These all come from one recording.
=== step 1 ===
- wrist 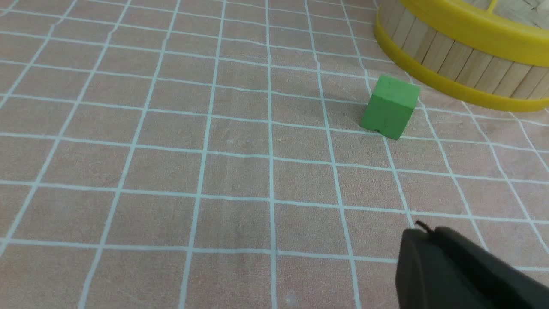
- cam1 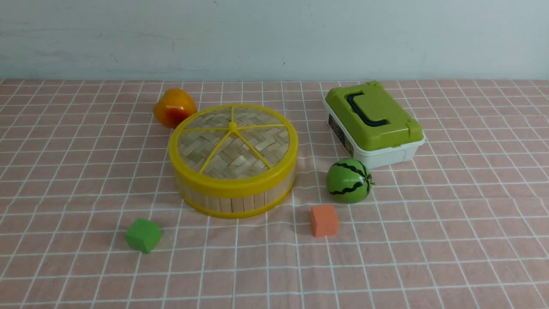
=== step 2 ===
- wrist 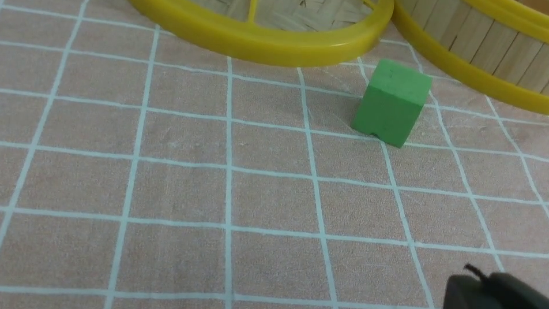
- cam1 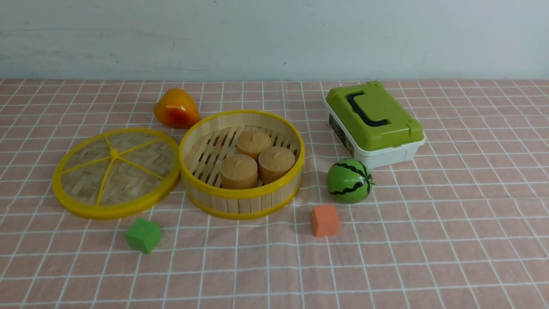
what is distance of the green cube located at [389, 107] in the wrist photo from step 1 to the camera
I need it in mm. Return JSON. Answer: {"result_mm": 309}
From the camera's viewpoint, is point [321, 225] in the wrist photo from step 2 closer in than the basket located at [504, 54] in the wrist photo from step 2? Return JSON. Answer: {"result": true}
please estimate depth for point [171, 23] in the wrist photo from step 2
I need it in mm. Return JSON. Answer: {"result_mm": 354}
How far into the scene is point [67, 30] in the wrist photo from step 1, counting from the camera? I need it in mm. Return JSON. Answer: {"result_mm": 357}
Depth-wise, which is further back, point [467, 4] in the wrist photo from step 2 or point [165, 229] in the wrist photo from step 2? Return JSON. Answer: {"result": "point [467, 4] in the wrist photo from step 2"}
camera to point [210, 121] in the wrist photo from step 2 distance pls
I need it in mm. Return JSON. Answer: {"result_mm": 307}
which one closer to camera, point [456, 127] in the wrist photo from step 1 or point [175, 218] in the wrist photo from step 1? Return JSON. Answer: {"result": "point [175, 218] in the wrist photo from step 1"}
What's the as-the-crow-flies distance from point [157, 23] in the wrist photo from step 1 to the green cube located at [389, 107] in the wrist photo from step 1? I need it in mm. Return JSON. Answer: {"result_mm": 243}
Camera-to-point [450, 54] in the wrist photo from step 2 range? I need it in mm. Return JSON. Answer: {"result_mm": 393}
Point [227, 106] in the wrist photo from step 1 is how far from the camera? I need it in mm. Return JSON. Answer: {"result_mm": 320}
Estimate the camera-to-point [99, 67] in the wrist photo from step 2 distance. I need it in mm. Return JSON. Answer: {"result_mm": 318}
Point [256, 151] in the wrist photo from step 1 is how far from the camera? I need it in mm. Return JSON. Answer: {"result_mm": 290}
